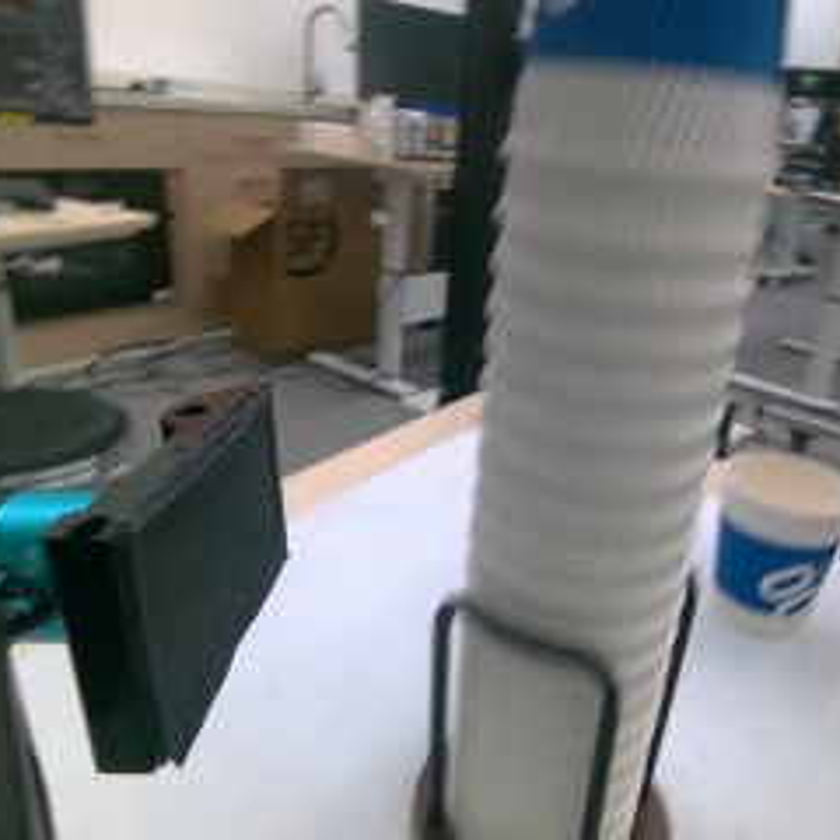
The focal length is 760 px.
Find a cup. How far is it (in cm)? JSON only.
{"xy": [782, 512], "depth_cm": 41.8}
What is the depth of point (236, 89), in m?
2.94
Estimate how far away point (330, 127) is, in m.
2.35
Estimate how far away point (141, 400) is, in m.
2.23
